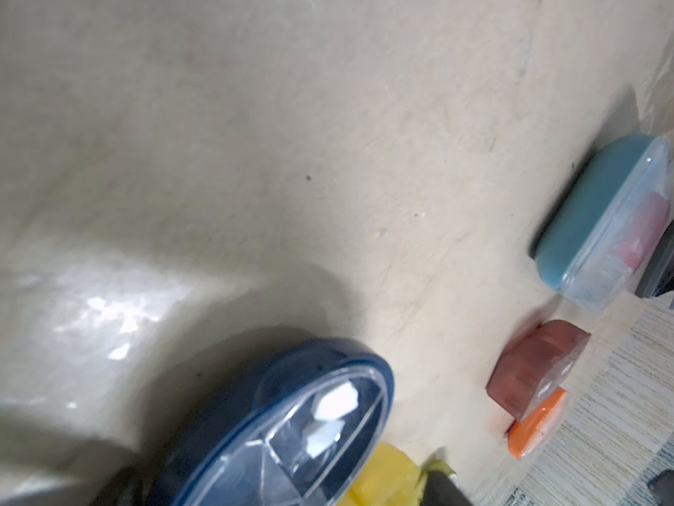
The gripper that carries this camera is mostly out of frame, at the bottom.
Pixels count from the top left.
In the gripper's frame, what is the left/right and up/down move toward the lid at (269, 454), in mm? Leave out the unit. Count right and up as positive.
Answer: (-4, 2)
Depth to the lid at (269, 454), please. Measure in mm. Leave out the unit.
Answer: 101
